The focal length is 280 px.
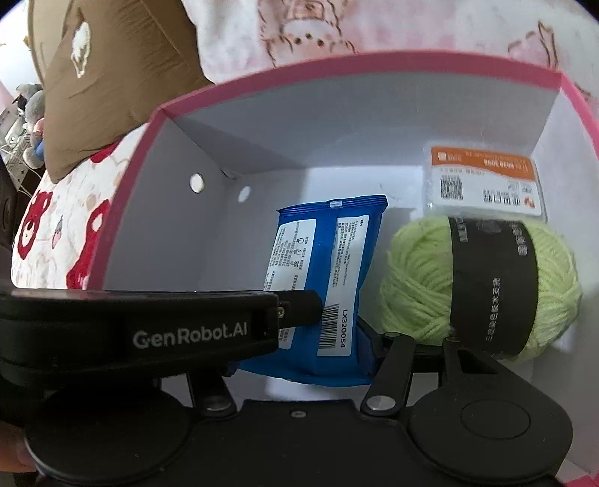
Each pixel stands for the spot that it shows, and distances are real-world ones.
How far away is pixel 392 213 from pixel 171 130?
0.18 metres

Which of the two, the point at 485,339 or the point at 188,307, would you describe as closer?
the point at 188,307

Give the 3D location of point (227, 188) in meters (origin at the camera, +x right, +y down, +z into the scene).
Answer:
(-0.066, -0.066, 0.252)

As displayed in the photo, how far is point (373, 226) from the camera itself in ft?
0.44

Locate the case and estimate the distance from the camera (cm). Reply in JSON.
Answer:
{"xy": [483, 180], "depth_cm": 14.3}

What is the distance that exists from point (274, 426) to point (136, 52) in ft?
1.46

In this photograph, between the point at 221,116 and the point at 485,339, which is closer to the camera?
the point at 485,339

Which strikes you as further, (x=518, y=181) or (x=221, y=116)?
(x=221, y=116)

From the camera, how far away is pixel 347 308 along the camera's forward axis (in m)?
0.12

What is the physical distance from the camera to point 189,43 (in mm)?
269

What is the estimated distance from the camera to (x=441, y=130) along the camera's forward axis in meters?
0.15

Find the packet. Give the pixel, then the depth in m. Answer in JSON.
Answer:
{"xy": [330, 262], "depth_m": 0.137}

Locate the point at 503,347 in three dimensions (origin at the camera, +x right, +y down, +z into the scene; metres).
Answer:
(0.090, 0.039, 0.093)

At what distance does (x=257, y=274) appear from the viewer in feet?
0.71

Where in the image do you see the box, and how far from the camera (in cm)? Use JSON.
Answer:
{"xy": [262, 75], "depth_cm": 13.8}

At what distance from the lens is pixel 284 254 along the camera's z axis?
5.93 inches

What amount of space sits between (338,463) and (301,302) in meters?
0.08

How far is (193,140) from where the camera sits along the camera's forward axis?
0.21m

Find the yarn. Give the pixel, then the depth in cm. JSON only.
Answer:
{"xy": [419, 277], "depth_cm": 11.3}

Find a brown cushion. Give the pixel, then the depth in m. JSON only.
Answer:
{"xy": [112, 67], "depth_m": 0.278}

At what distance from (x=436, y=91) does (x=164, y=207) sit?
201mm

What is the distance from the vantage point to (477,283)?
0.10 m
